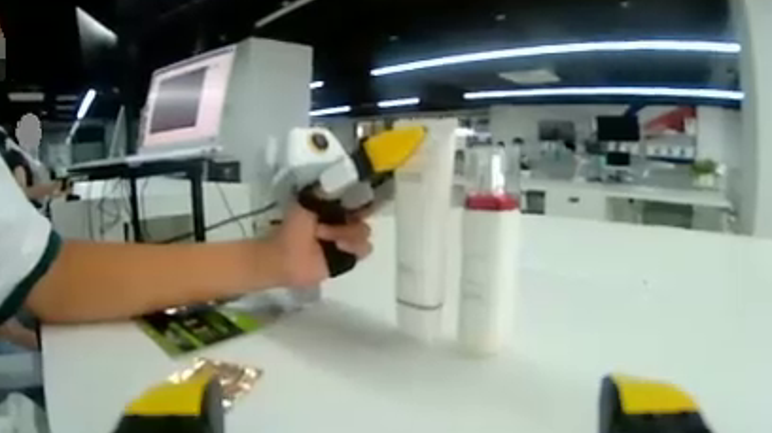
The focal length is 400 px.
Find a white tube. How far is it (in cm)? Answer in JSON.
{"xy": [422, 180], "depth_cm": 30.5}
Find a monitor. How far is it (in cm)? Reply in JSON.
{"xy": [182, 112], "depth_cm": 84.5}
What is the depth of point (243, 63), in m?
4.693
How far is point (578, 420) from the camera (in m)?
0.208
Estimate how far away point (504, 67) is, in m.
5.054
